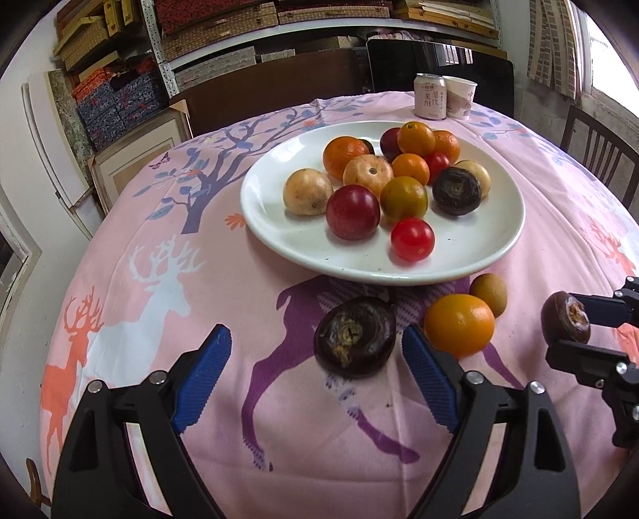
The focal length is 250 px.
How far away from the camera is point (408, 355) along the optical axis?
10.7 centimetres

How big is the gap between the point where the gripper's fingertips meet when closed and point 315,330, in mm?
3

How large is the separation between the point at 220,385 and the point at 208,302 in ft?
0.216

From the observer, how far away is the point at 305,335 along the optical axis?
0.146m

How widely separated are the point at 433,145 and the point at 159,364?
29.5cm

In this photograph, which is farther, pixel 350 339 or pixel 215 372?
pixel 350 339

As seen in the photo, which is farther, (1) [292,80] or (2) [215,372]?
(1) [292,80]

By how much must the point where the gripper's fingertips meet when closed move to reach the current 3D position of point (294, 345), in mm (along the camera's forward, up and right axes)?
(11, -15, -13)

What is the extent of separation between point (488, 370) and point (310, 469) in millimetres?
112

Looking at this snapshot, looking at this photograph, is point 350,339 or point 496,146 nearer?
point 350,339

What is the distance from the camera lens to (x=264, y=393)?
0.402 ft

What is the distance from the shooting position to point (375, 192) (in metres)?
0.183

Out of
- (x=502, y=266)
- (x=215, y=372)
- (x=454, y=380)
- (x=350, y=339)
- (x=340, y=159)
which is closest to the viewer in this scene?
(x=454, y=380)

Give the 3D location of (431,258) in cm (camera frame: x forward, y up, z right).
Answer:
(15.6, 0.3, 7.9)

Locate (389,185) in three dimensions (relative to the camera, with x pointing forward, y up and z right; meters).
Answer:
(0.164, 0.056, 0.053)

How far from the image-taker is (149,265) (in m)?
0.206

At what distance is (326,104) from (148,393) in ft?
1.928

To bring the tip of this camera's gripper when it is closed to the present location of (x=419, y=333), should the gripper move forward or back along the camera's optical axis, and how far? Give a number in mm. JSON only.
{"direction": "back", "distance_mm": 29}

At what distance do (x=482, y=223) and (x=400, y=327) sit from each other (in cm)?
11.8

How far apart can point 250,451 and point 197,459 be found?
3.5 centimetres

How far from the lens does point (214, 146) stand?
41.5cm

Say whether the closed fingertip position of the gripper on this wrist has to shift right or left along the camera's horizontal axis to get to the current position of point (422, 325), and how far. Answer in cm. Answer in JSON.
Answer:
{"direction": "right", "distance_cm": 6.5}

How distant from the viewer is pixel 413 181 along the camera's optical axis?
0.161 meters

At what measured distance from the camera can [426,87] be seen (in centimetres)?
32.6

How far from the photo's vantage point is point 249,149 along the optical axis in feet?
1.192

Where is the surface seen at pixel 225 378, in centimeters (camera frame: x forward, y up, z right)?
(13.0, -7.0, -5.5)

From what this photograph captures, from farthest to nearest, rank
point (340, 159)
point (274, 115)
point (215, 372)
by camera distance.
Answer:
point (274, 115), point (340, 159), point (215, 372)
